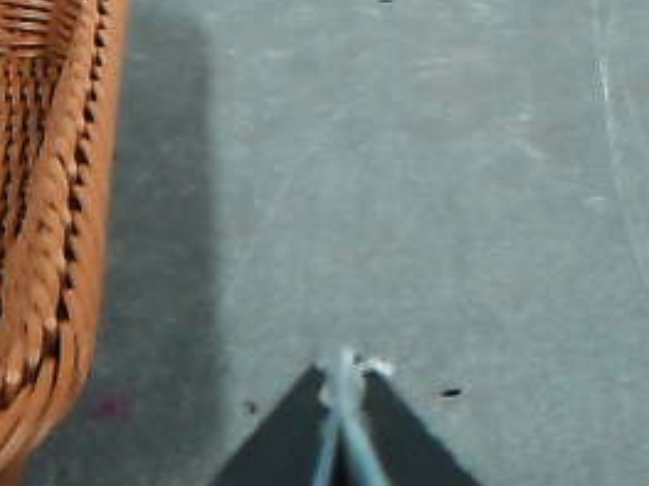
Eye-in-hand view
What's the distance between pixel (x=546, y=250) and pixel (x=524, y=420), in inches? 3 inches
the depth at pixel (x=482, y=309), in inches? 13 inches
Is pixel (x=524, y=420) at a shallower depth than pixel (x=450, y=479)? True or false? false
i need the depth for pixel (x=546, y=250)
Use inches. 13 inches
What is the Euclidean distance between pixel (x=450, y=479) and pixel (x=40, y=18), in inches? 14 inches
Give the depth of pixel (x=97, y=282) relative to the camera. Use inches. 9 inches
